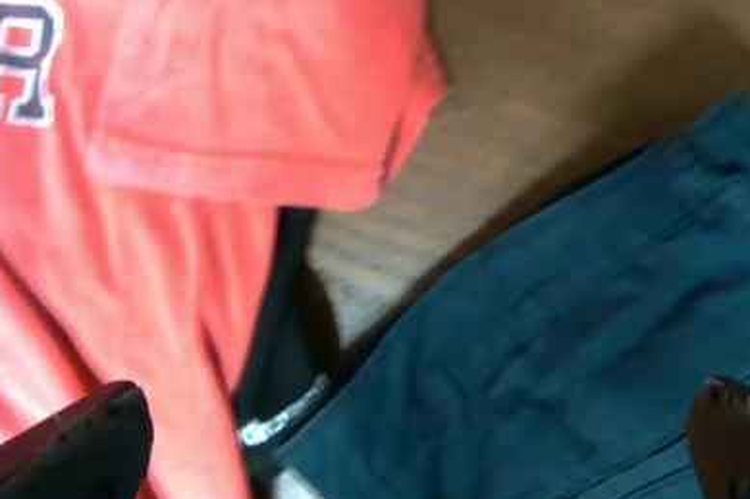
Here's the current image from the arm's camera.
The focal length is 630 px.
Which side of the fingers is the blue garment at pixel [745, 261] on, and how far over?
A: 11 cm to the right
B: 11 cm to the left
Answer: A
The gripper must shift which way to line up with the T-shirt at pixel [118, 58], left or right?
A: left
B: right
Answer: A
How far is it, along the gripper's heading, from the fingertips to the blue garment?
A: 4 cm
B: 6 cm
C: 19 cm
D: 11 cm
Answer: D
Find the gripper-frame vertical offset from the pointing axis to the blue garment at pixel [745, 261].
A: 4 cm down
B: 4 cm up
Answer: A
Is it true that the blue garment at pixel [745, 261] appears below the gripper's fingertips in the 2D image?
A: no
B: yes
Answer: A
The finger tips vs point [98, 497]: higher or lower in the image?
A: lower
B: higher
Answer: B
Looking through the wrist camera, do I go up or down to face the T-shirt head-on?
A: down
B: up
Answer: B
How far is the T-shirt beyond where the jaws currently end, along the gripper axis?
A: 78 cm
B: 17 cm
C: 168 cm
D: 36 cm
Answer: B
